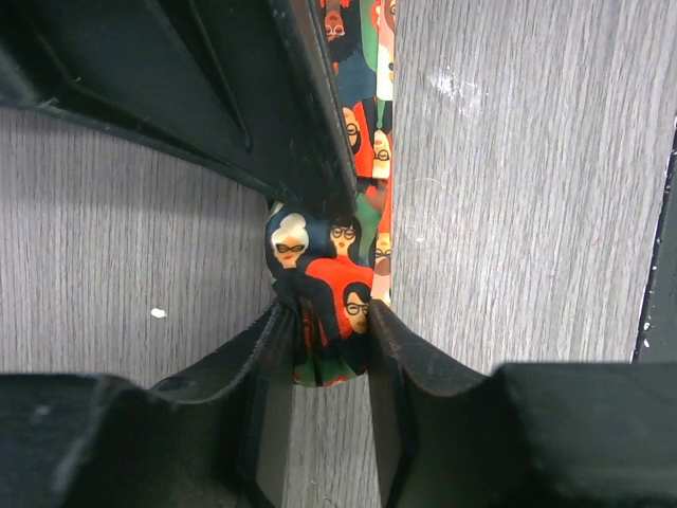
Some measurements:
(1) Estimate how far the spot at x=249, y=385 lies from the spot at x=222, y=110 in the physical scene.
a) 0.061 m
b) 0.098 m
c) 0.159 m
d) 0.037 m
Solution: a)
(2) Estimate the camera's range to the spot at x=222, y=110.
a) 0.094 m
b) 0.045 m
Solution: a)
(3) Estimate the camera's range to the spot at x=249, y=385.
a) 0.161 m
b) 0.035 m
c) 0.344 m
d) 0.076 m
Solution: d)
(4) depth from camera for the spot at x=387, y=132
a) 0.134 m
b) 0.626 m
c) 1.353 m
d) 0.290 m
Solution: a)
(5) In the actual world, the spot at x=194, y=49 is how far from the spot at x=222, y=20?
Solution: 0.008 m
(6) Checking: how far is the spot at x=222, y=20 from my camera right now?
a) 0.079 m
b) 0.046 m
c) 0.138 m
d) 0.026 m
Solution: a)
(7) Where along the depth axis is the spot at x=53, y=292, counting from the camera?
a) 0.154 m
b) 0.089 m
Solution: a)
